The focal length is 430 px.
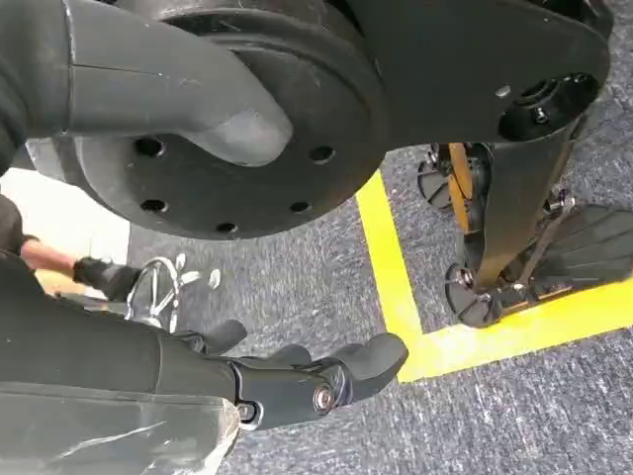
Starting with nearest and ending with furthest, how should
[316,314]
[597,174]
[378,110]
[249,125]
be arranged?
[249,125], [378,110], [597,174], [316,314]

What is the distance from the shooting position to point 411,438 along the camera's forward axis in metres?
0.500

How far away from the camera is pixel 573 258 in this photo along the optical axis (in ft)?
1.446

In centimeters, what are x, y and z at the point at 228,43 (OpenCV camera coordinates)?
(-2.1, -4.7, 10.3)

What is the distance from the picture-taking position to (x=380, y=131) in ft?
0.465

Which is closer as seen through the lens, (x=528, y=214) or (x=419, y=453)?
(x=528, y=214)

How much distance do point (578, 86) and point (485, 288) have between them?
281mm

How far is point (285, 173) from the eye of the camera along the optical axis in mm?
142

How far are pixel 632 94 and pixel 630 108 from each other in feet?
0.049

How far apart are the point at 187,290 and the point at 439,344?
57.1 centimetres

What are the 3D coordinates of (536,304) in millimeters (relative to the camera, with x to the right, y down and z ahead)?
(225, 69, 451)

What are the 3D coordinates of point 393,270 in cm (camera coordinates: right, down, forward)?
(10.0, 4.4, 57.3)

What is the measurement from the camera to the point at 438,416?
48.9cm

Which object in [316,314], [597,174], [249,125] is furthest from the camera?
[316,314]

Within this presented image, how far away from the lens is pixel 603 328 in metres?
0.419

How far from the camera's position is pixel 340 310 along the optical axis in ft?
1.999

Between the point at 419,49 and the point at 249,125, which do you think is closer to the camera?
the point at 249,125

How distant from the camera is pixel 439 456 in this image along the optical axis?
476mm

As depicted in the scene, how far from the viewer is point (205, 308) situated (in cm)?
84.1

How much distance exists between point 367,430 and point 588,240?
33.0cm

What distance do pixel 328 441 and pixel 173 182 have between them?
20.64 inches

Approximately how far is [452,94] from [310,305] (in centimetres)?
50.1

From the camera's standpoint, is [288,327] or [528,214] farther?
[288,327]
